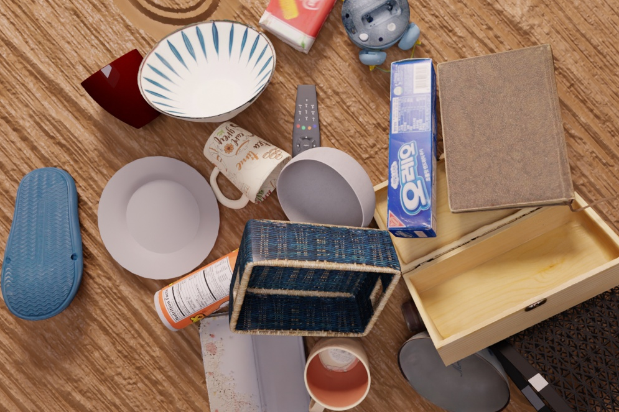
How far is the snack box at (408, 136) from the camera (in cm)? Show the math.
Opposite edges: (412, 58), (410, 237)
Real size: about 22.8 cm
Size in pixels = sqrt((412 - 410)^2 + (237 - 58)^2) = 179 px
Focal length: about 570 px
Depth = focal length * real size / size in pixels = 570 * 22.8 / 179 = 72.6 cm
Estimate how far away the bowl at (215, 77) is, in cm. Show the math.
Opposite edges: (139, 71), (274, 71)
Real size: about 17.8 cm
Size in pixels = 274 - 139 = 135 px
Depth = focal length * real size / size in pixels = 570 * 17.8 / 135 = 75.2 cm
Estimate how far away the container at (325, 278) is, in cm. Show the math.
Opposite edges: (231, 278), (399, 278)
Real size: about 21.0 cm
Size in pixels = 399 - 231 = 168 px
Depth = focal length * real size / size in pixels = 570 * 21.0 / 168 = 71.2 cm
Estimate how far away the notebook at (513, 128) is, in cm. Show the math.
Opposite edges: (489, 53), (514, 208)
Real size: about 19.5 cm
Size in pixels = sqrt((514 - 489)^2 + (208 - 53)^2) = 157 px
Depth = focal length * real size / size in pixels = 570 * 19.5 / 157 = 70.8 cm
